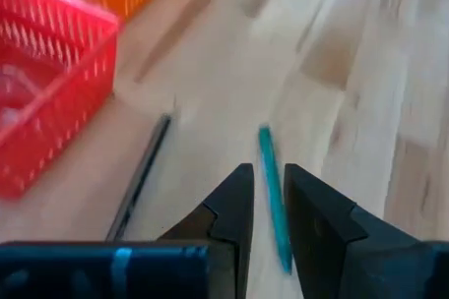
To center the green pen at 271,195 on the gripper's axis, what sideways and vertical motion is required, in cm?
right 0.5 cm; down 4.7 cm

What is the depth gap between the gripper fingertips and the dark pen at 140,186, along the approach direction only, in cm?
approximately 6.0 cm

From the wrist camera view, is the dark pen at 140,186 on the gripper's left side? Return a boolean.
true

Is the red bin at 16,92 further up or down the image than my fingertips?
up

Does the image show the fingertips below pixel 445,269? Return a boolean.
false

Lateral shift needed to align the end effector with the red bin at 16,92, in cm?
left 15.4 cm

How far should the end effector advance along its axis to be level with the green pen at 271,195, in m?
approximately 0.064 m

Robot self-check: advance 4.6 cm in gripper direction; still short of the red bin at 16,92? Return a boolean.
true

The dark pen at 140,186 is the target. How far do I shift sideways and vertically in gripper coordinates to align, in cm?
left 6.9 cm; down 3.9 cm

